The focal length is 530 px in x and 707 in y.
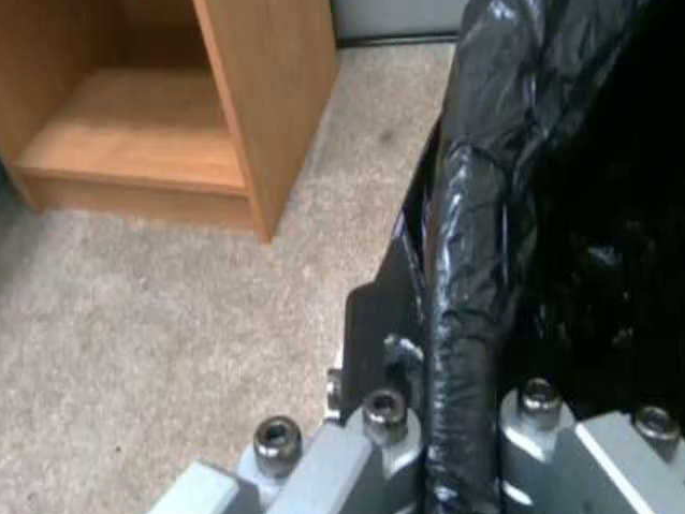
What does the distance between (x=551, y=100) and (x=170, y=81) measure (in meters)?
0.775

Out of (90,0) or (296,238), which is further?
(90,0)

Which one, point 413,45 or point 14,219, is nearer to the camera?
point 14,219

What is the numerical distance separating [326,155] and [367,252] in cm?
16.6

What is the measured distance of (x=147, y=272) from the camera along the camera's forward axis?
0.681 metres

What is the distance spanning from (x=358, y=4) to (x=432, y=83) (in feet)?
0.542

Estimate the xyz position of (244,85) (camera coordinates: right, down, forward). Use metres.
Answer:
(-0.109, -0.143, 0.593)

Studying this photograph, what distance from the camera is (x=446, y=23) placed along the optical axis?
0.868m

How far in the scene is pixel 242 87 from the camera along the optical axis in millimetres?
590

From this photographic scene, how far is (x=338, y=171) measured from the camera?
2.415ft

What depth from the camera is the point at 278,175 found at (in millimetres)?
691

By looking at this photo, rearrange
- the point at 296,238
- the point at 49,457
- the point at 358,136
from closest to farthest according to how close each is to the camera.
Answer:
the point at 49,457, the point at 296,238, the point at 358,136

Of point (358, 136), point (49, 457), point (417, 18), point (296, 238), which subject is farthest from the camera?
point (417, 18)

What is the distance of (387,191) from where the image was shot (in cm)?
69.9

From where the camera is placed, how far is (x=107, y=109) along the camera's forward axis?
0.784 meters

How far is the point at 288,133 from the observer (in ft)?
2.329

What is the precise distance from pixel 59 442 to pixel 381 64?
61.8cm

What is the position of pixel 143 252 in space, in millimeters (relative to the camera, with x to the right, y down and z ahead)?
(-263, -4, 701)

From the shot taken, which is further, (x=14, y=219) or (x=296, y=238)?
(x=14, y=219)

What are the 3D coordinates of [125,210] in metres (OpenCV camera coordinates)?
(-0.304, -0.048, 0.745)

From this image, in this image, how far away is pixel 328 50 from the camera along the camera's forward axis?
0.826 meters

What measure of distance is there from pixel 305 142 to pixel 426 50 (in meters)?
0.261

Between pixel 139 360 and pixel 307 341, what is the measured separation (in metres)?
0.196
